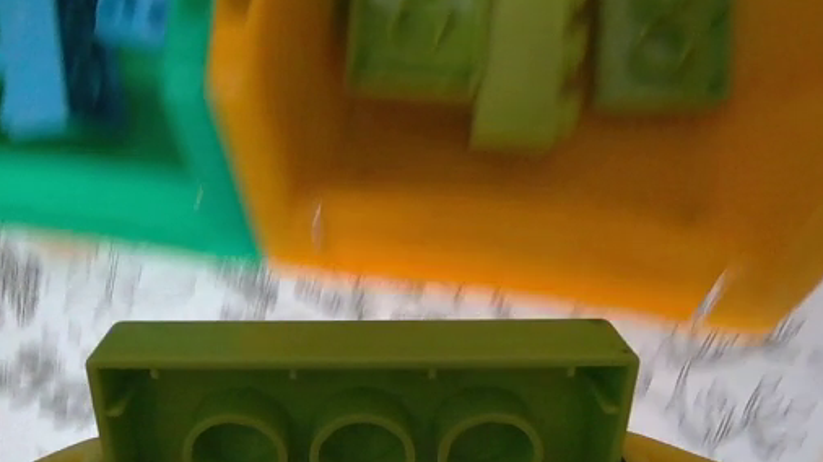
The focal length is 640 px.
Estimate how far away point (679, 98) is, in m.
0.161
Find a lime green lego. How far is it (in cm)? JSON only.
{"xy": [265, 441], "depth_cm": 8.3}
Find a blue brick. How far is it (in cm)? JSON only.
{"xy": [59, 75], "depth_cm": 17.8}
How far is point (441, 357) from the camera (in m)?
0.076
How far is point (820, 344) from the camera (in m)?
0.167
